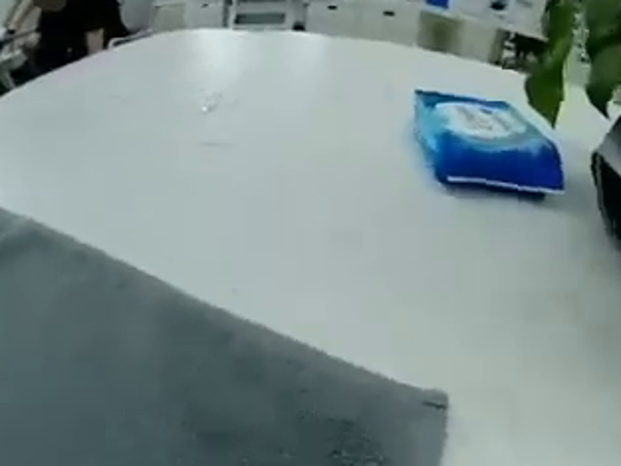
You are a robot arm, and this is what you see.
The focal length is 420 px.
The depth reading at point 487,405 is 15.5cm.
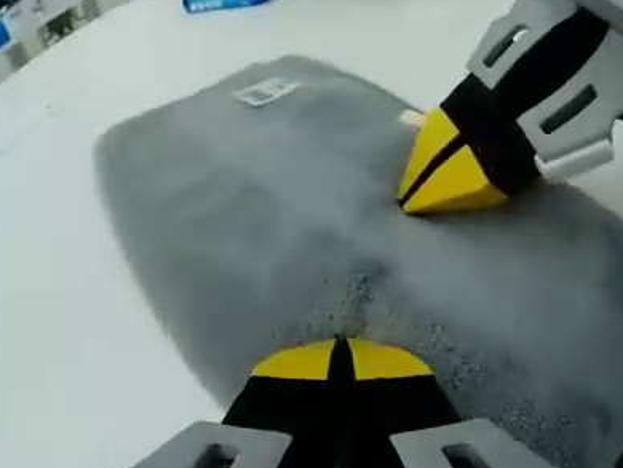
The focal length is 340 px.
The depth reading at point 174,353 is 13.9cm.
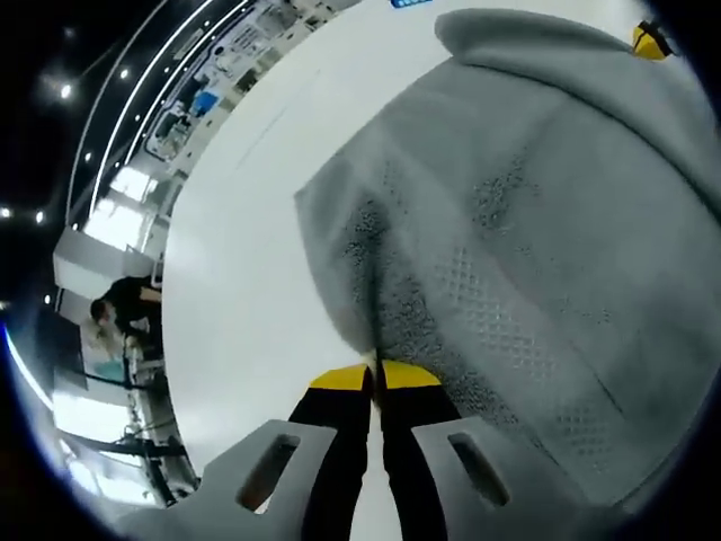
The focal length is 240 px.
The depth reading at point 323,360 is 14.8cm.
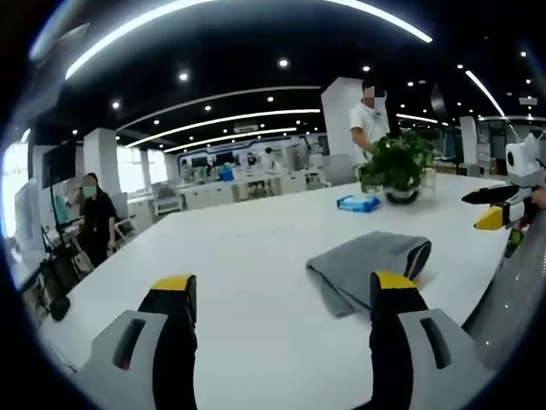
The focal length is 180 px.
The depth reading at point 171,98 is 309.4cm.
